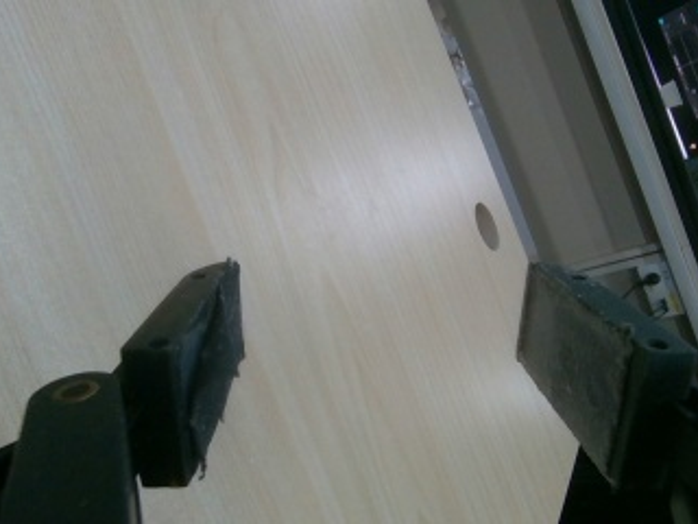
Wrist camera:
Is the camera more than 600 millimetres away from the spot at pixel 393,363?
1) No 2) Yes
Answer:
1) No
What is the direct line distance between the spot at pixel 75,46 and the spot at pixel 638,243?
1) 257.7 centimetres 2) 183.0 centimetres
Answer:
2) 183.0 centimetres
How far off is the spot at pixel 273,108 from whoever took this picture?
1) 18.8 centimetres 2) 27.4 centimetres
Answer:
2) 27.4 centimetres
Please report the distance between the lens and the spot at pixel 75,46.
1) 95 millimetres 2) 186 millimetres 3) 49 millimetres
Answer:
2) 186 millimetres
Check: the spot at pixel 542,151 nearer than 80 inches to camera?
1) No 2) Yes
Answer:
2) Yes
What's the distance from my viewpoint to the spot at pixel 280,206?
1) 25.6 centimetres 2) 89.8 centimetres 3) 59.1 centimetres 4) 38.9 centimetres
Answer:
1) 25.6 centimetres
